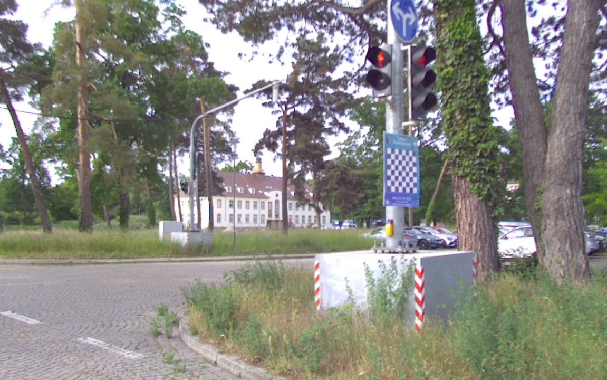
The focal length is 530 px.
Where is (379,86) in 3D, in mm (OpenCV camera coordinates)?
(876, -1166, 6191)

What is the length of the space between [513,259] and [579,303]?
311 cm

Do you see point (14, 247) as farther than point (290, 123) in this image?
No

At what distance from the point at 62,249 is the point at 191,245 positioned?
5812mm

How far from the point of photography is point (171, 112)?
38.1 m

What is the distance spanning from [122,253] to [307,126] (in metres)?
21.0

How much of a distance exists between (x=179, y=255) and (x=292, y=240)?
646 cm

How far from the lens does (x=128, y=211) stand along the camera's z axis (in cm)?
3585

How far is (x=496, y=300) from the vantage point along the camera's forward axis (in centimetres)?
739

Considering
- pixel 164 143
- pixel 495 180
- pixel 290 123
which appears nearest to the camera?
pixel 495 180

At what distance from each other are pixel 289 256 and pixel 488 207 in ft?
58.1

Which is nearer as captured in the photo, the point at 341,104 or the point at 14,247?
the point at 14,247

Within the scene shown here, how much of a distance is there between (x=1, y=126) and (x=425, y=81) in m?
62.4

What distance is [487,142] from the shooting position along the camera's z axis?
8607 millimetres

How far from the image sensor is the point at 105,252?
2335 cm

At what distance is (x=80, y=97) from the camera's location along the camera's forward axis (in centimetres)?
2707

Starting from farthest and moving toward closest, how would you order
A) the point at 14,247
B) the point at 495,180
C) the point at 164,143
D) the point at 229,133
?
the point at 229,133 > the point at 164,143 > the point at 14,247 > the point at 495,180

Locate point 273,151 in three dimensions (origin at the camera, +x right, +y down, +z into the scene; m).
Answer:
(-2.52, -3.10, 43.71)

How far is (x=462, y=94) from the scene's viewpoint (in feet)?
29.0

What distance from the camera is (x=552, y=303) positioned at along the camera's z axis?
661 cm

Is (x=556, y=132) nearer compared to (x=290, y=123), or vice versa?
(x=556, y=132)

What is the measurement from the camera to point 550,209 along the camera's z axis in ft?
28.8

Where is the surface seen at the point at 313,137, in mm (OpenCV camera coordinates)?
(708, -3727, 38964)
